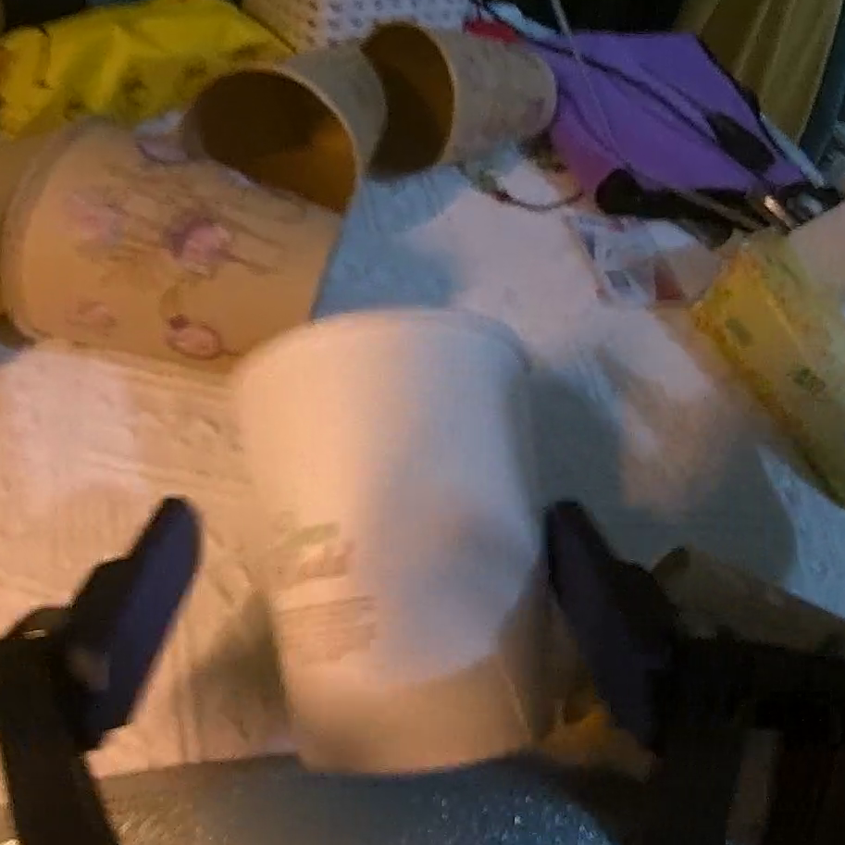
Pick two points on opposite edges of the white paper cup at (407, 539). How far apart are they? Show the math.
Real span ≈ 5.2 cm
Endpoints: (264, 553), (539, 528)
Span in pixels = √((539 - 264)² + (553 - 528)²) = 276 px
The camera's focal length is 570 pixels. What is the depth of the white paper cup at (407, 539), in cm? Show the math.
Distance = focal length × real span / span in pixels = 570 × 5.2 / 276 = 10.7 cm
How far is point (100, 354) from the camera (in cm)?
17.5
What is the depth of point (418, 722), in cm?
7.9
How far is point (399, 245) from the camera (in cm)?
22.5
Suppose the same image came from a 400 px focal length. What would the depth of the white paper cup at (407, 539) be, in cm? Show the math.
Distance = focal length × real span / span in pixels = 400 × 5.2 / 276 = 7.5 cm
